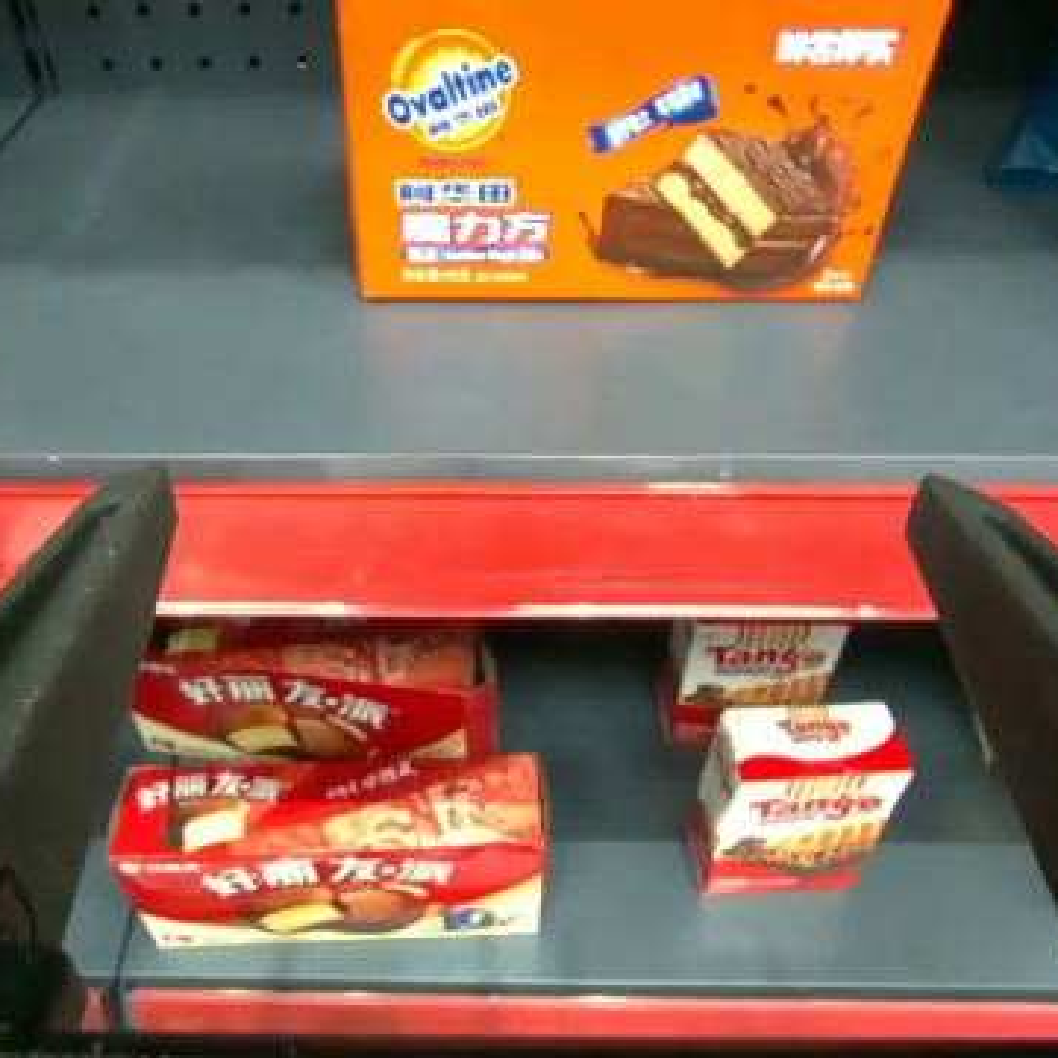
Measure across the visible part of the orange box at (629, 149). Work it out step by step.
True size: about 17.6 cm
Opposite edges: (348, 149), (909, 149)
Apparent size = 909 - 348 = 561 px
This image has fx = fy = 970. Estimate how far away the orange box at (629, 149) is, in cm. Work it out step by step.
Depth = focal length * true size / apparent size = 970 * 17.6 / 561 = 30.4 cm
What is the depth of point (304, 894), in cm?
55.2
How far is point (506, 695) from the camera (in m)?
0.708
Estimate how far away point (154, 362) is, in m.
0.324
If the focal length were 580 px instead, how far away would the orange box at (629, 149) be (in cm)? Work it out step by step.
Depth = focal length * true size / apparent size = 580 * 17.6 / 561 = 18.2 cm
